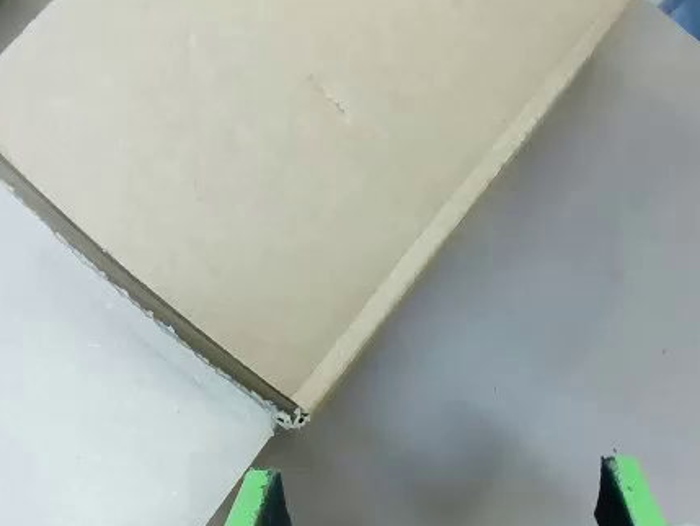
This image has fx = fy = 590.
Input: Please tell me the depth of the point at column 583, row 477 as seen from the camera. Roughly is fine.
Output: 24 centimeters
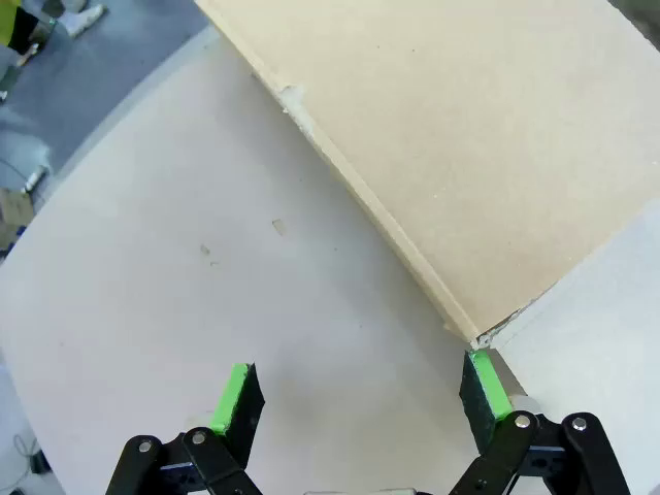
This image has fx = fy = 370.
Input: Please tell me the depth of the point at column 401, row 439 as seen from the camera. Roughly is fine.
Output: 23 centimeters
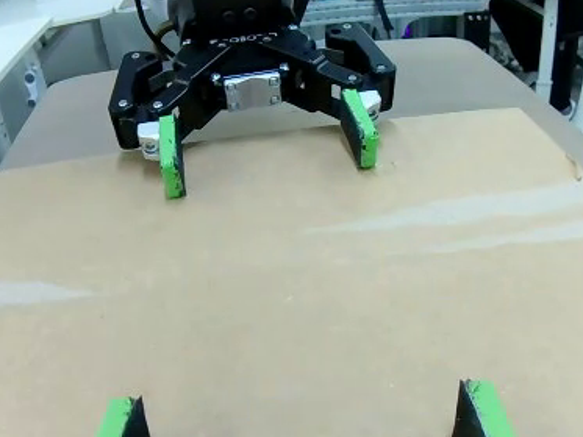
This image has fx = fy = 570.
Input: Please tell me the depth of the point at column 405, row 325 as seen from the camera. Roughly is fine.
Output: 19 centimeters
